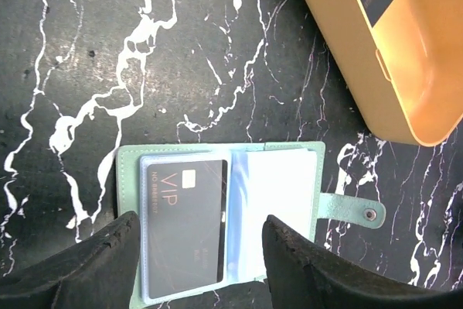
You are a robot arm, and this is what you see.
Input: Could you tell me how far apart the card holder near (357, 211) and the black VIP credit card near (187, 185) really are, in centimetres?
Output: About 14.4 cm, straight-line.
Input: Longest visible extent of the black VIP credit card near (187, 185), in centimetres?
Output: It's about 8.4 cm long.
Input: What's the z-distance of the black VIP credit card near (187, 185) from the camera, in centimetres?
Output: Somewhere near 20.4 cm.
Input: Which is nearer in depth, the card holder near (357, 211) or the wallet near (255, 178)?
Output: Pretty sure it's the wallet.
